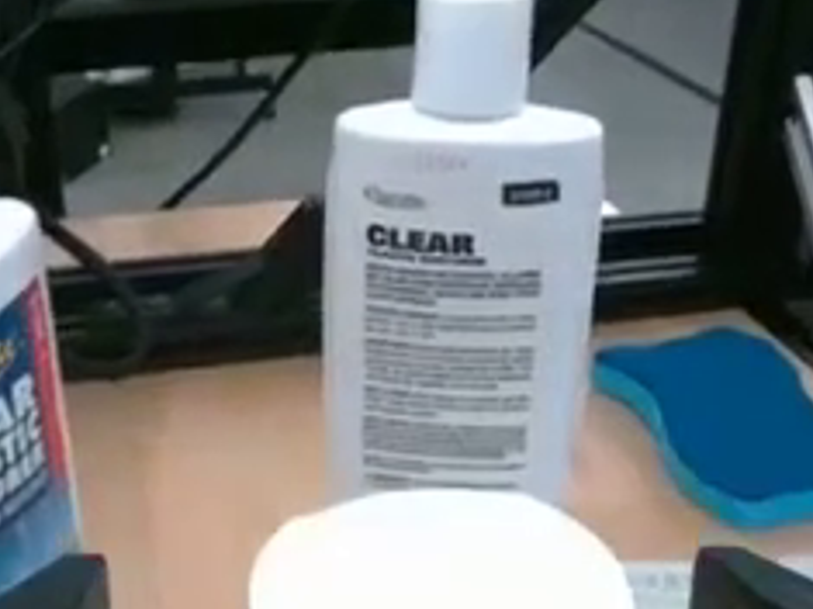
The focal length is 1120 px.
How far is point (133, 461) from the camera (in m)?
0.408
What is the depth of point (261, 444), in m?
0.416
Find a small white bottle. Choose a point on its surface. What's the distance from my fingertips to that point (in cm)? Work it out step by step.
Where the fingertips would meet: pixel (389, 589), depth ≈ 11.0 cm
Small white bottle: pixel (465, 167), depth ≈ 26.2 cm
Forward = object depth − fingertip depth = 26.2 − 11.0 = 15.2 cm
Right of the fingertips ≈ 3.2 cm
Down from the fingertips ≈ -7.2 cm
Distance = √(forward² + right² + down²) = √(15.2² + 3.2² + (-7.2)²) = 17.1 cm
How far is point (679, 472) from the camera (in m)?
0.381
